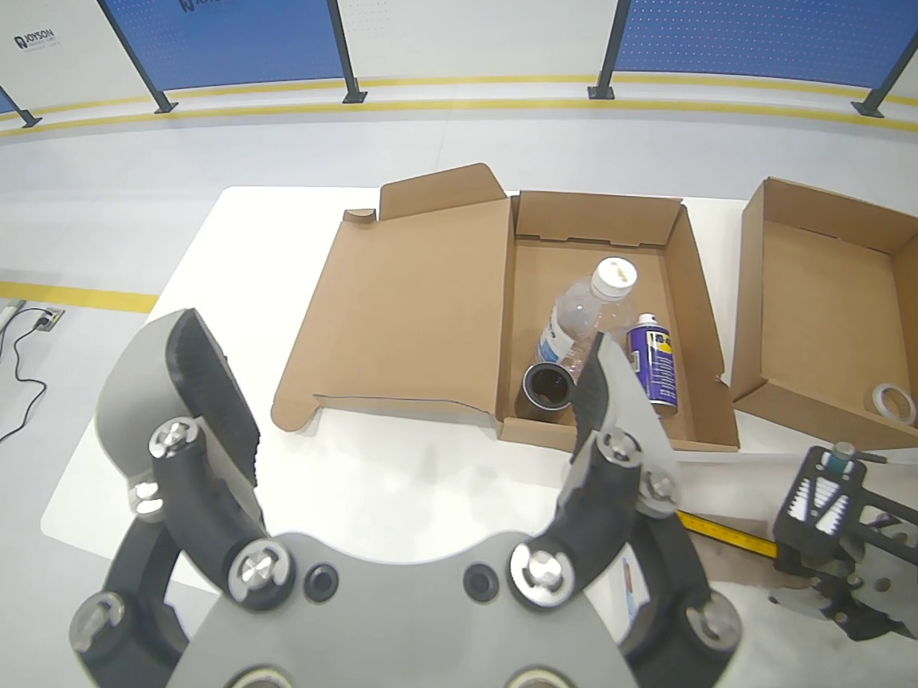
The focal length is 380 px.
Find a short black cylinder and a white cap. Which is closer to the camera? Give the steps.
Short black cylinder: at (545, 394), depth: about 37.7 cm
White cap: at (616, 275), depth: about 29.2 cm
Depths: 29.2 < 37.7
Answer: white cap
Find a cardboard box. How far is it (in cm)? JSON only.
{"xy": [435, 295], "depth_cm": 47.2}
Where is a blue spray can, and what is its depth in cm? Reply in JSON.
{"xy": [651, 350], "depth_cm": 39.9}
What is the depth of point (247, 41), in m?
2.308
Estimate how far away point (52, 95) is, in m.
2.855
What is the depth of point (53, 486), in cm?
123.8
